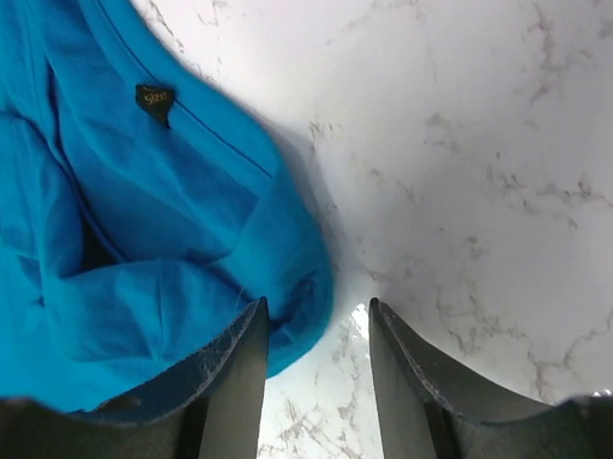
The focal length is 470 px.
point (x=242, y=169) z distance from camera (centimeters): 16
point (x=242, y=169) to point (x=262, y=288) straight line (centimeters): 4
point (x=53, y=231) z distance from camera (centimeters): 22
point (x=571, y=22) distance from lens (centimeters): 10
